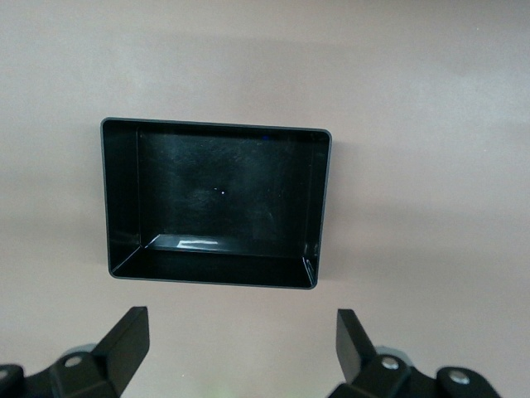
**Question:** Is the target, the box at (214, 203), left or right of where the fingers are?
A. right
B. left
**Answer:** B

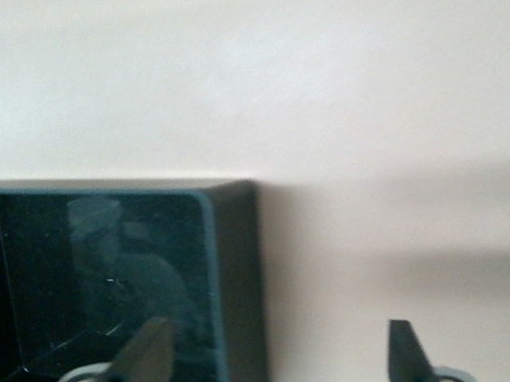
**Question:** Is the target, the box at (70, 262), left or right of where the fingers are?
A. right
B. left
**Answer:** B

